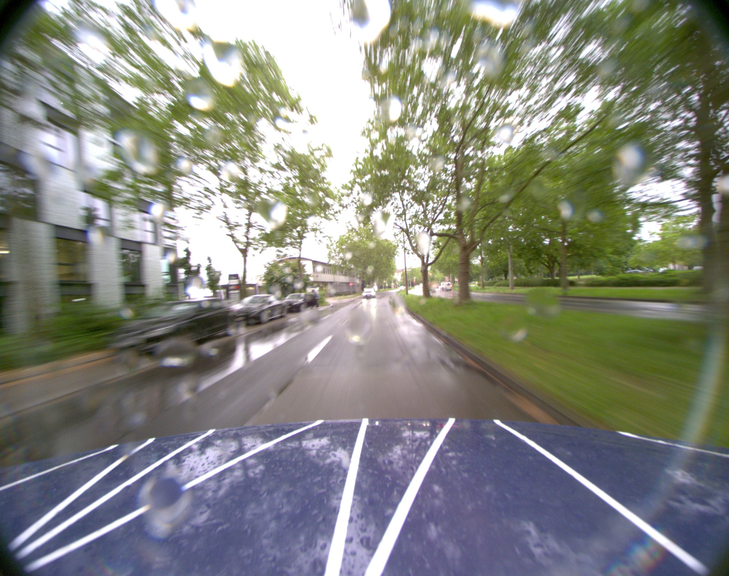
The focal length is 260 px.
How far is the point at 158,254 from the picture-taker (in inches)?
900

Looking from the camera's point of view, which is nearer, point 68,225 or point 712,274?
point 712,274

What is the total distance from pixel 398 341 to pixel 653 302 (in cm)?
1761

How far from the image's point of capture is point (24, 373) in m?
5.89

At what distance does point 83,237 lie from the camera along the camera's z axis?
17.0m

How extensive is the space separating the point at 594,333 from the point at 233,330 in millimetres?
11753

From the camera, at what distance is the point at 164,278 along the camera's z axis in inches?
920

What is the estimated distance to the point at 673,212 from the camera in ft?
56.7

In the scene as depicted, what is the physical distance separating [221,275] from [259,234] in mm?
7672

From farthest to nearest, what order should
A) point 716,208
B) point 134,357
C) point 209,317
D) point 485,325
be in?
point 485,325 > point 209,317 > point 134,357 > point 716,208

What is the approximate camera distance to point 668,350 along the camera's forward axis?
4.41 m

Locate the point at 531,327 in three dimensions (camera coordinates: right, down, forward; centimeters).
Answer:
(614, 137, 952)

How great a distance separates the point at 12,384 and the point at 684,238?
6458 centimetres

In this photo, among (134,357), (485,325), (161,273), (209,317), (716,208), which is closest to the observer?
(716,208)

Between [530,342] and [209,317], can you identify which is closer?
[530,342]

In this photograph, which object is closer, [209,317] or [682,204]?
[209,317]

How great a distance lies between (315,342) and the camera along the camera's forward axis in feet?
27.5

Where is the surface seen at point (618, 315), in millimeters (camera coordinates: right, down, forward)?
(12600, 1226, 12795)

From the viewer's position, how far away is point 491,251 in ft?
119

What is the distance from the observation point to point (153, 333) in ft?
21.3

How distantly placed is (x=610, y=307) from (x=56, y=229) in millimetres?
35193

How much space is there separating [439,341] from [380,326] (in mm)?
5181

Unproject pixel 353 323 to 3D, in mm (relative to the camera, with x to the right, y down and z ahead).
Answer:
(-581, 1580, 12297)
